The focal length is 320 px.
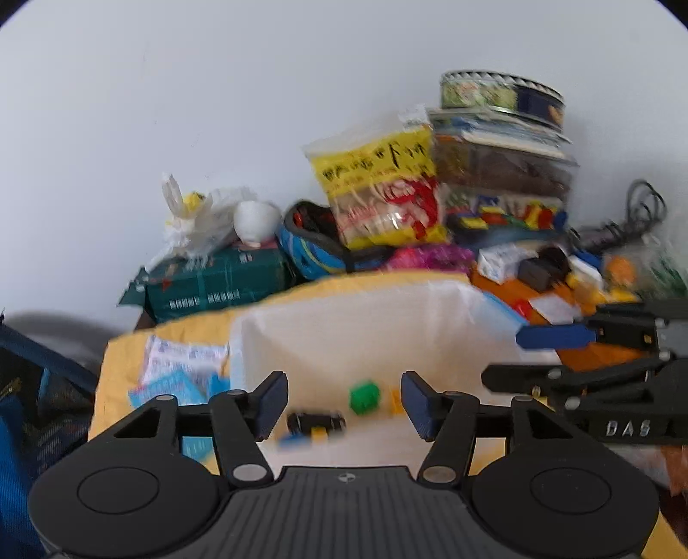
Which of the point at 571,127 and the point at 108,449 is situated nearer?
the point at 108,449

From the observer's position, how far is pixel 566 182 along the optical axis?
0.540 metres

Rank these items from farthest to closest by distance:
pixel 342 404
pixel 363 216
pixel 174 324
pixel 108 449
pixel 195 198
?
pixel 363 216
pixel 195 198
pixel 174 324
pixel 342 404
pixel 108 449

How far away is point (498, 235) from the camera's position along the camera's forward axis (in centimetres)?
55.9

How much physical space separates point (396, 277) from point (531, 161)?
1.248ft

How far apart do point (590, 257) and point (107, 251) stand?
1.015m

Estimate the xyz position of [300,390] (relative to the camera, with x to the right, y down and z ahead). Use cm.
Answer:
(-5.1, 10.0, 37.0)

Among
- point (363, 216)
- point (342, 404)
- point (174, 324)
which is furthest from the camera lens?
point (363, 216)

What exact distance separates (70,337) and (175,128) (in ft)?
2.135

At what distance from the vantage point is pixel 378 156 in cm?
60.1

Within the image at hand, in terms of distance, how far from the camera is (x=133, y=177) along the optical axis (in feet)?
1.803

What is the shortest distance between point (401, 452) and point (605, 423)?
0.543 ft

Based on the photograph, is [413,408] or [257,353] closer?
[413,408]

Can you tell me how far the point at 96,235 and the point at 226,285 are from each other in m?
0.399

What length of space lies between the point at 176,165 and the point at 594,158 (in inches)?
35.36

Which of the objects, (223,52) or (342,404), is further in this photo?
(223,52)

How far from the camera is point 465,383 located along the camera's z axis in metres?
0.373

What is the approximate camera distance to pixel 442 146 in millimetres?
567

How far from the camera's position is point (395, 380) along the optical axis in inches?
15.76

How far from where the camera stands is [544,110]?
403 mm

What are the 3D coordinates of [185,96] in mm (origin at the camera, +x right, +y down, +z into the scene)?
(-326, -429, 494)

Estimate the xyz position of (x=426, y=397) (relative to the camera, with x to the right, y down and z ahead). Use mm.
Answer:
(28, 31, 104)

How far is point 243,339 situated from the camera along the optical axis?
0.285 metres
